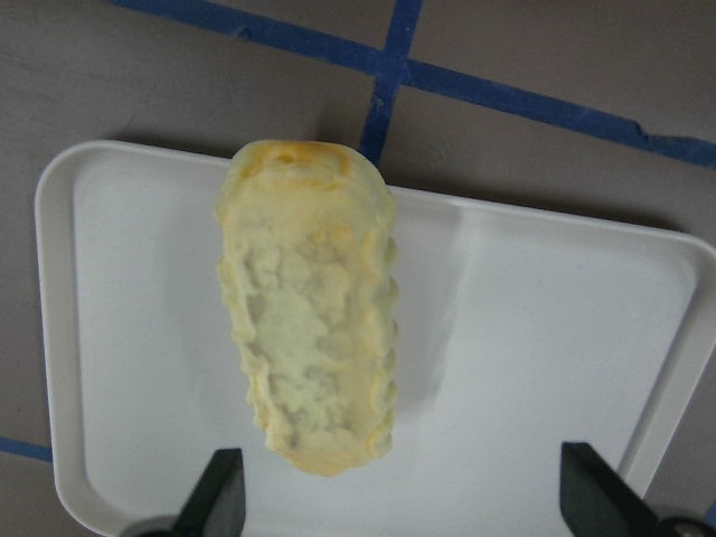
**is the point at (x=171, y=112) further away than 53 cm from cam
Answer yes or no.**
no

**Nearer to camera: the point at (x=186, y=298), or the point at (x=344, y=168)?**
the point at (x=344, y=168)

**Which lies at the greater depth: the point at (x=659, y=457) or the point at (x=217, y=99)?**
the point at (x=659, y=457)

